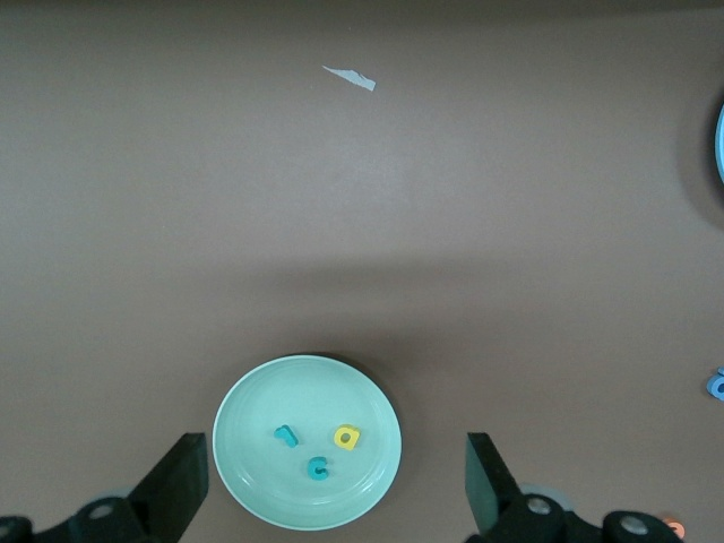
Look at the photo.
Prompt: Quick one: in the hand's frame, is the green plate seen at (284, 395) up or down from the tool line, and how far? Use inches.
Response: 3.6 in down.

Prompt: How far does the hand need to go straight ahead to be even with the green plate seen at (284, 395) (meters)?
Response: Around 0.300 m.

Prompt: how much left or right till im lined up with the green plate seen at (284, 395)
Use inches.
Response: 3.0 in left.

